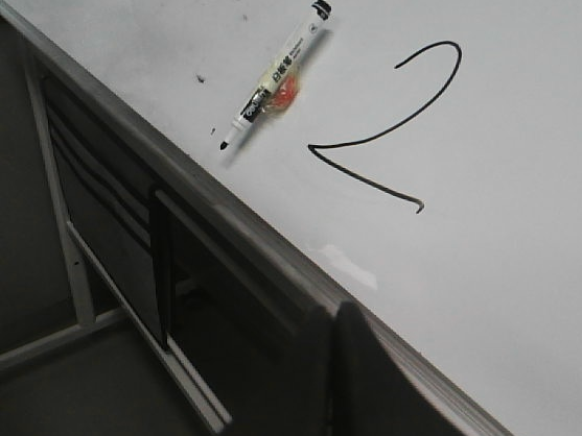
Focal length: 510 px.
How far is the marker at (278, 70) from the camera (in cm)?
39.0
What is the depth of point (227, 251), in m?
0.423
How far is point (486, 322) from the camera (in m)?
0.276
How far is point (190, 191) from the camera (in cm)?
42.2
